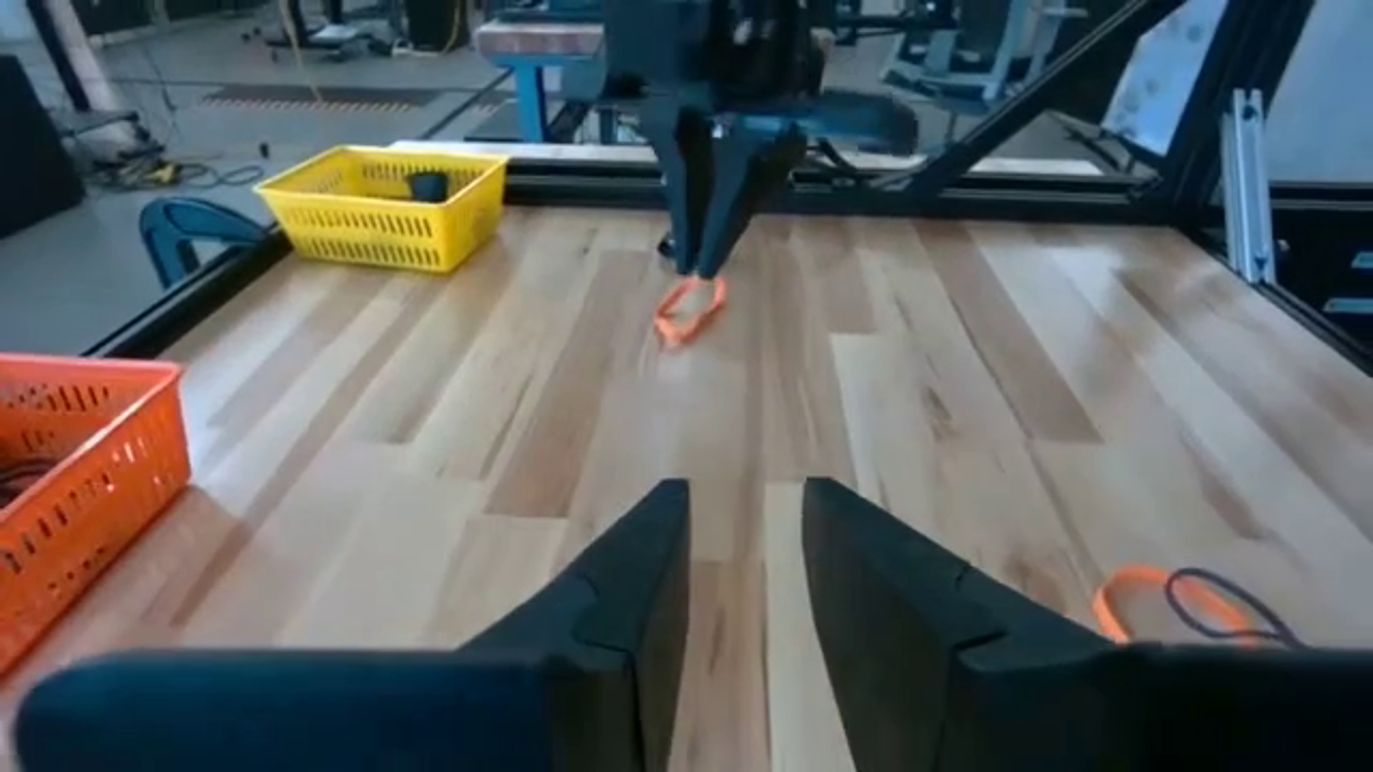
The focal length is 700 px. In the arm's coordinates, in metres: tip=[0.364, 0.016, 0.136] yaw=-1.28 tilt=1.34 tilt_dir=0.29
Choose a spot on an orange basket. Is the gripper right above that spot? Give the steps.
Orange basket: at (89, 408)
Going straight down, the gripper lands: below the picture
Gap right in the picture ≈ -0.284 m
Gap up in the picture ≈ 0.177 m
Picture right, in the arm's axes = (cos(yaw), sin(yaw)) = (cos(-1.28), sin(-1.28)) = (0.287, -0.958)
Picture up, in the arm's axes = (-sin(yaw), cos(yaw)) = (0.958, 0.287)
Move = gap right · picture right + gap up · picture up = -0.284 · (0.287, -0.958) + 0.177 · (0.958, 0.287) = (0.088, 0.323) m
Goal = tip + move = (0.364, 0.016) + (0.088, 0.323) = (0.452, 0.339) m
Length of the move = √(0.088² + 0.323²) = 0.335 m
Lined up (within 0.02 m)? 0.335 ≥ 0.02, so no
